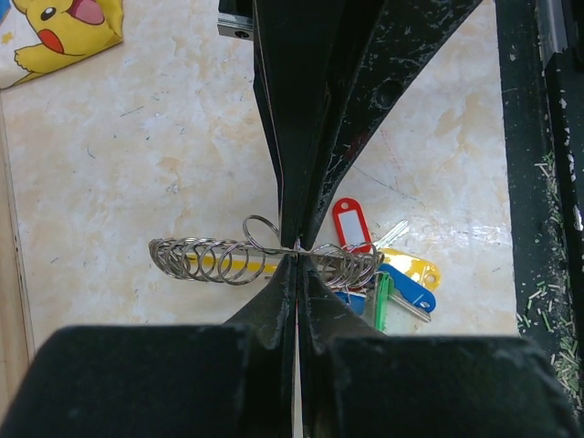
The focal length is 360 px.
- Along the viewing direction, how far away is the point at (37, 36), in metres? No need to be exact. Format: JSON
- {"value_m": 0.36}
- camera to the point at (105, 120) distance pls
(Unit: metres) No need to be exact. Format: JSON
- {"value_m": 0.34}
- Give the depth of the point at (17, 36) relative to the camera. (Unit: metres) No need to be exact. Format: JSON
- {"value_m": 0.36}
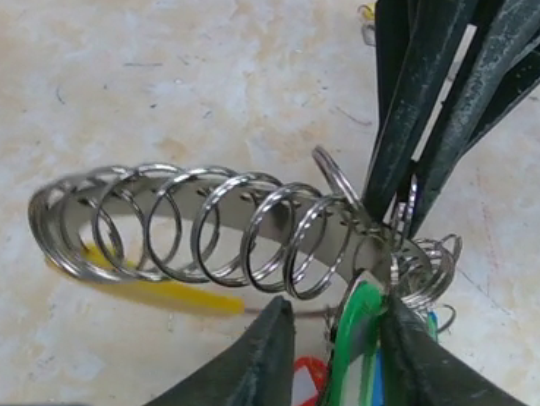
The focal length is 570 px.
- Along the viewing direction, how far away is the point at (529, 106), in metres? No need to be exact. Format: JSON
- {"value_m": 0.37}
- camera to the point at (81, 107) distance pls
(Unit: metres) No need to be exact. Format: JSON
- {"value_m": 0.37}
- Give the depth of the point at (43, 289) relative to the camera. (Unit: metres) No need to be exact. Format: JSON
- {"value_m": 0.29}
